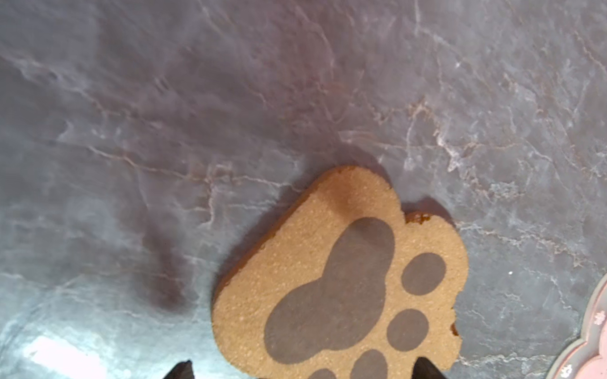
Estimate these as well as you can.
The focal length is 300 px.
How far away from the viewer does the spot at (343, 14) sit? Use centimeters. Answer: About 11.5 cm
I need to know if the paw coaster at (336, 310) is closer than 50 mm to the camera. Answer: Nope
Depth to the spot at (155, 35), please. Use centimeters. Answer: About 9.5 cm
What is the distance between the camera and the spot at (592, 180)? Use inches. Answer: About 7.2 in
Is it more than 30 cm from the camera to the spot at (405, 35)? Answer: Nope
